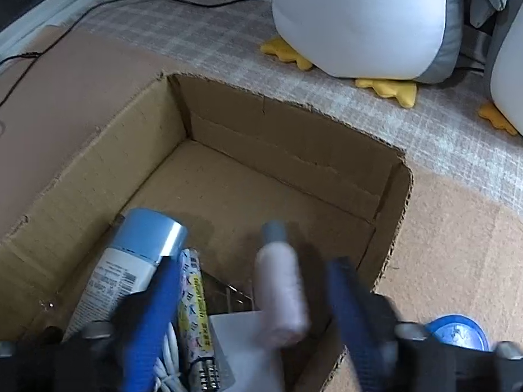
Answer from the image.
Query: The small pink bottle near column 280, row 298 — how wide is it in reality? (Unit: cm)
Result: 2.6 cm.
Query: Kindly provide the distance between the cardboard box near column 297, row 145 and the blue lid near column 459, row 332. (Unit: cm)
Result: 14.7 cm.
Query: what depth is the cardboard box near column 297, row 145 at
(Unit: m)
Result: 0.204 m.
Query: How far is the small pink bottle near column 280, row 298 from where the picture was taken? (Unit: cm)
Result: 16.1 cm.
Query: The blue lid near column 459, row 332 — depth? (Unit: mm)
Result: 153 mm.
